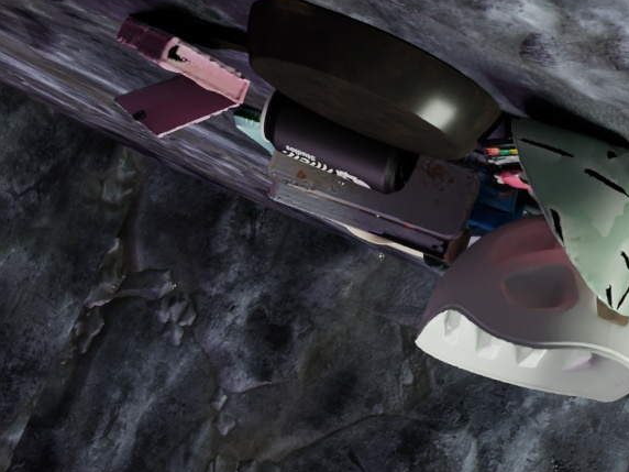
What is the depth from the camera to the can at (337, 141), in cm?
98.9
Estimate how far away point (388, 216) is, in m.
1.01
